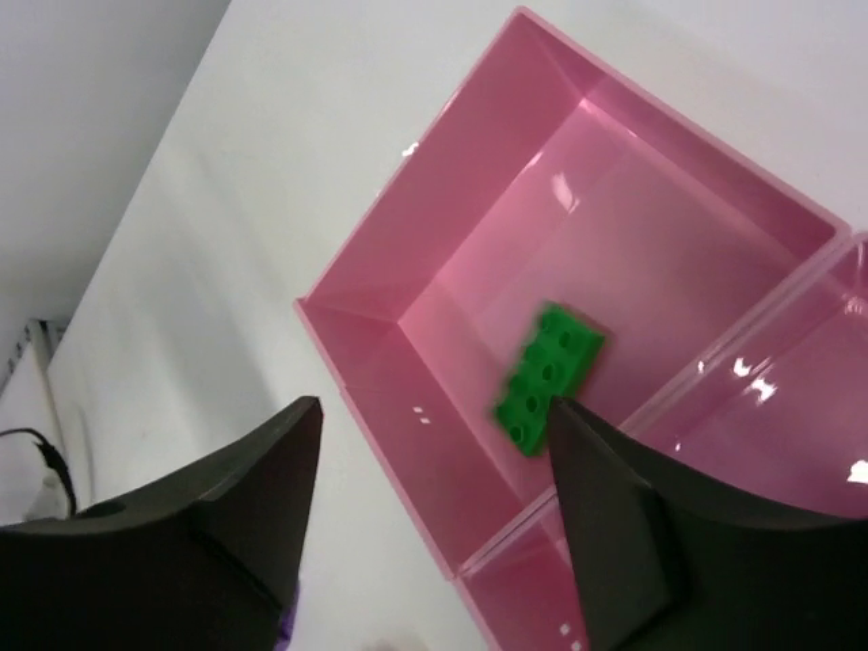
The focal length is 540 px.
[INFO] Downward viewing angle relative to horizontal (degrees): 52
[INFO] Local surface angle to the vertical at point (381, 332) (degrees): 3
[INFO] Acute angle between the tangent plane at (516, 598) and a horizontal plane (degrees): 90
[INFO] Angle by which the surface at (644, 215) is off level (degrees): 0
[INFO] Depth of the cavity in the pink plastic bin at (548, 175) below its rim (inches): 2.7
